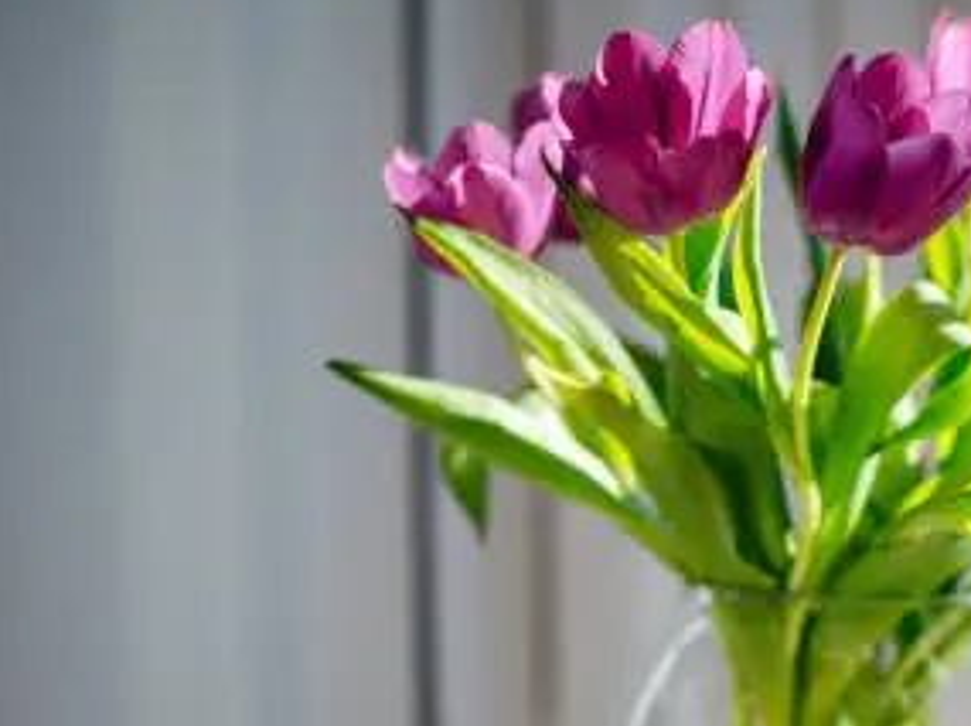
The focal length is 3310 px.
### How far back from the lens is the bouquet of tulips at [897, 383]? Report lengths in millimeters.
1076 millimetres

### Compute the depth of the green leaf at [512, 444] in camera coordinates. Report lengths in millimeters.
1123 millimetres

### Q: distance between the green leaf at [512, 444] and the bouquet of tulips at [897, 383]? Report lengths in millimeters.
140 millimetres

